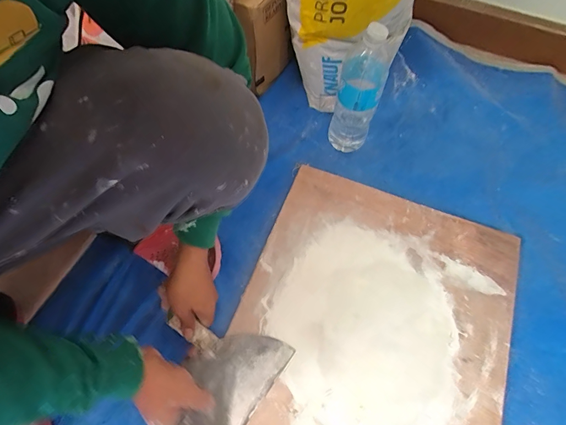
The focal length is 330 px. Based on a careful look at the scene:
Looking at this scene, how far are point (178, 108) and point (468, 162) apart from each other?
2.056ft

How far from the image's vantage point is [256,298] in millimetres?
551

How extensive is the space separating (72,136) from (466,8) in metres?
0.954

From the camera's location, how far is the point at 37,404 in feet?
0.985

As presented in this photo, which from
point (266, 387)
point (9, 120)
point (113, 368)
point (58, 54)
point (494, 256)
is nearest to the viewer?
point (9, 120)

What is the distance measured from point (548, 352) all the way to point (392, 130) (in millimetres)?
495

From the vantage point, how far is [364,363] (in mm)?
504

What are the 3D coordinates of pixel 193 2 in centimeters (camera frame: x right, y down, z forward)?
(-8.2, -19.3, 30.4)

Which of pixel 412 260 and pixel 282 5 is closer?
pixel 412 260

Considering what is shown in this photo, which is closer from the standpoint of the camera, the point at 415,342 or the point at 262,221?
the point at 415,342

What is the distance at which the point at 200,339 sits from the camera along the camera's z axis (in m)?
0.513

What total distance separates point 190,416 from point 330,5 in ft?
2.144

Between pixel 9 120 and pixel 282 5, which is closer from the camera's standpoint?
pixel 9 120

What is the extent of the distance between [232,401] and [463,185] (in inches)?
21.95

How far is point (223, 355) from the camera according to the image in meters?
0.496

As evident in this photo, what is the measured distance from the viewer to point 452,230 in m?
0.604

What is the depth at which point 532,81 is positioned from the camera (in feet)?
2.487

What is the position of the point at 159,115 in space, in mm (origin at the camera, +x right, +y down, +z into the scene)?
(-81, -63, 217)

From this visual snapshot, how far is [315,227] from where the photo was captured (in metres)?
0.611

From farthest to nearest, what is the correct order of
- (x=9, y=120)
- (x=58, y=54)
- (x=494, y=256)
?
(x=494, y=256) → (x=58, y=54) → (x=9, y=120)

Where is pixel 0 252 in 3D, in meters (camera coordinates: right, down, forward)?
(-0.245, 0.035, 0.287)

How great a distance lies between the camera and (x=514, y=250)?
59.3 cm

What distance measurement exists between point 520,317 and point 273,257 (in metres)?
0.430
